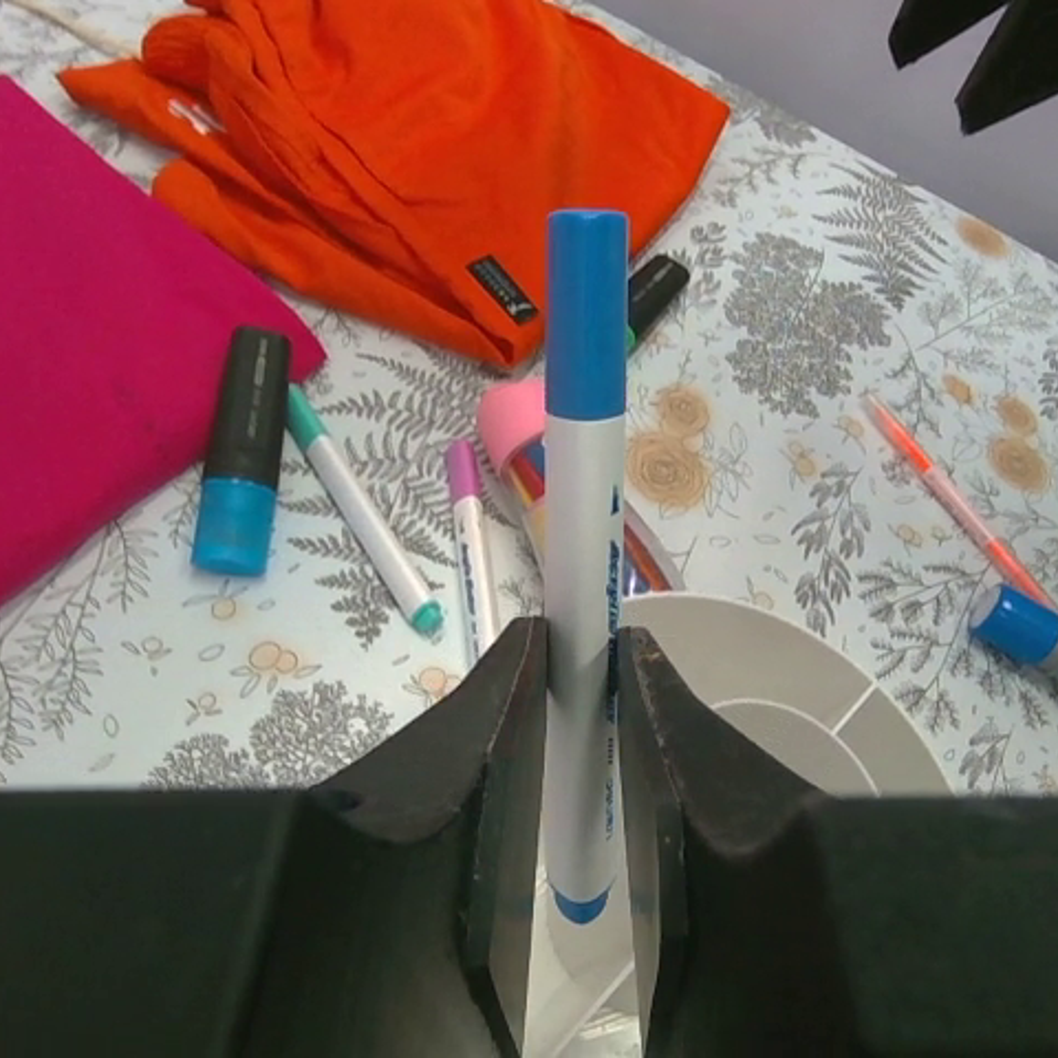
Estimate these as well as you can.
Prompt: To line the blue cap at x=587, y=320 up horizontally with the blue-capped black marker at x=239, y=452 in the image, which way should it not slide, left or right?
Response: Right

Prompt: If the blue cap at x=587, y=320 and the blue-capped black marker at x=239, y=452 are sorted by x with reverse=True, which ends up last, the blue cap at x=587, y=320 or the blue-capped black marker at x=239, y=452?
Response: The blue-capped black marker

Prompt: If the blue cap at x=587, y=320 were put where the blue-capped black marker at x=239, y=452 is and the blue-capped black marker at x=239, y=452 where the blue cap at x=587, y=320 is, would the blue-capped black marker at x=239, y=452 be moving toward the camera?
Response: Yes

